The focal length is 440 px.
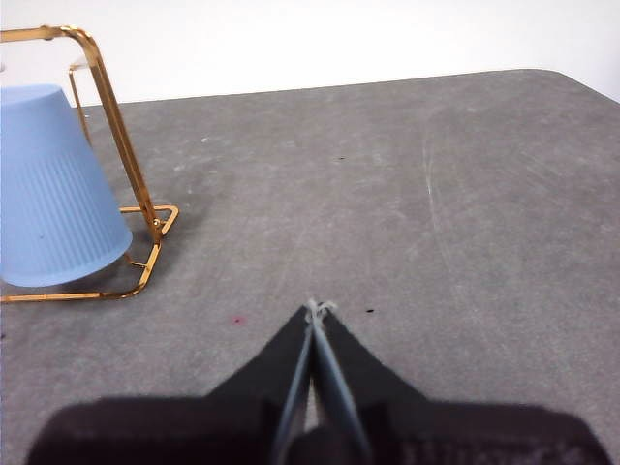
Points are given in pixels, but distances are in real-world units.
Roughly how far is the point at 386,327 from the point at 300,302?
0.06 meters

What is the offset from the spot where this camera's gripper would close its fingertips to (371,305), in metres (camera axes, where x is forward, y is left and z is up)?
(0.163, -0.037, -0.025)

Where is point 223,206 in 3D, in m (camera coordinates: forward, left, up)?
(0.420, 0.091, 0.023)

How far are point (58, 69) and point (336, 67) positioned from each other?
439 millimetres

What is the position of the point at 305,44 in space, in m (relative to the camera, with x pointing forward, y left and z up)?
(0.694, 0.019, 0.297)

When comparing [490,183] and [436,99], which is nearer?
[490,183]

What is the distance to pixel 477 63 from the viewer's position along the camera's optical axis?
718 millimetres

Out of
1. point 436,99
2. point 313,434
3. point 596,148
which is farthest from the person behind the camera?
point 436,99

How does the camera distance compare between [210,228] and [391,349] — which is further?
[210,228]

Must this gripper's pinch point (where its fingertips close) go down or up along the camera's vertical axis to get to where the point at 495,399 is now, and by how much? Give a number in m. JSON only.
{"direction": "down", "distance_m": 0.064}

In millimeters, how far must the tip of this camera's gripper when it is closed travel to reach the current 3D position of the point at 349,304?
169

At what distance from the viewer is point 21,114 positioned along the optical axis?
0.23m

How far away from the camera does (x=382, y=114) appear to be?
59.7 cm

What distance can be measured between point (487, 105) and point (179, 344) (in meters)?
0.52

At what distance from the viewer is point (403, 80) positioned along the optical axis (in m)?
0.72

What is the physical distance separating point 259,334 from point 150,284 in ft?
0.34

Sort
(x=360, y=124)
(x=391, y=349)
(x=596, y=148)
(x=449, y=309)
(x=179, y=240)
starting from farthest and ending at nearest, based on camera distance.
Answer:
(x=360, y=124) → (x=596, y=148) → (x=179, y=240) → (x=449, y=309) → (x=391, y=349)

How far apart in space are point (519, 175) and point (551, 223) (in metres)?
0.08

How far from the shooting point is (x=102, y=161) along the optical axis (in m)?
0.53

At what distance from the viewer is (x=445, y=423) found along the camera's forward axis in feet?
0.18

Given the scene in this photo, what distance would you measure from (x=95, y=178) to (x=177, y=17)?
1.588 feet

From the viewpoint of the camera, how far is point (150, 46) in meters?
0.68

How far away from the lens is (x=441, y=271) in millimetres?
322

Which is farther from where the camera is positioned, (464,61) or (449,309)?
(464,61)

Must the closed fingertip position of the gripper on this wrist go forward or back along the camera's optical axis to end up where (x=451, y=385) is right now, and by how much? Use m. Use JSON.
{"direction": "forward", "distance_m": 0.109}

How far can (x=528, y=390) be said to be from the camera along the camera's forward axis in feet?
0.78

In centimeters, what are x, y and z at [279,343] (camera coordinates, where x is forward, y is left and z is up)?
(10.1, 0.9, -2.6)
